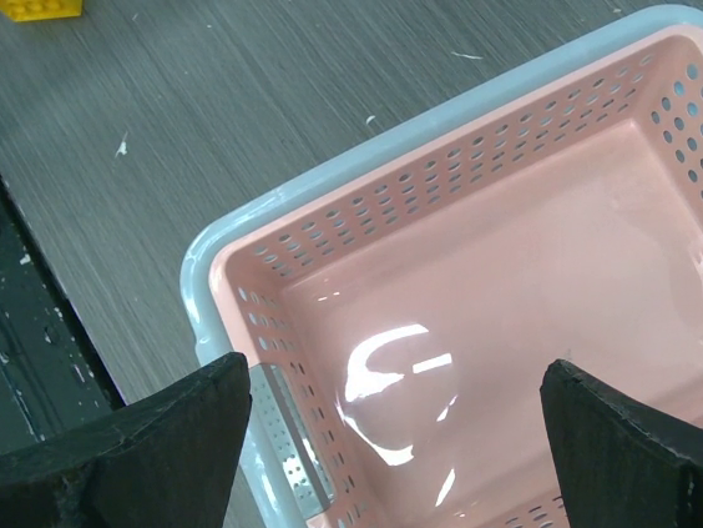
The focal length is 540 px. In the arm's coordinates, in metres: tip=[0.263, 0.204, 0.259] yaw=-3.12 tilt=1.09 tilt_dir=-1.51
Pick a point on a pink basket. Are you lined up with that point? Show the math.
Pink basket: at (560, 236)
Spot straight below the gripper: (421, 400)
Offset right in the image ≈ 0.095 m
Offset up in the image ≈ 0.108 m
Image right, in the arm's axes = (cos(yaw), sin(yaw)) = (cos(-3.12), sin(-3.12)) = (-1.000, -0.022)
Image up, in the arm's axes = (-sin(yaw), cos(yaw)) = (0.022, -1.000)
Move = offset right × image right + offset up × image up = 0.095 × (-1.000, -0.022) + 0.108 × (0.022, -1.000) = (-0.093, -0.110) m
New position = tip + move = (0.263, 0.204) + (-0.093, -0.110) = (0.170, 0.094) m
Distance to move = √((-0.093)² + (-0.110)²) = 0.144 m
Lined up (within 0.02 m)? 0.144 ≥ 0.02, so no
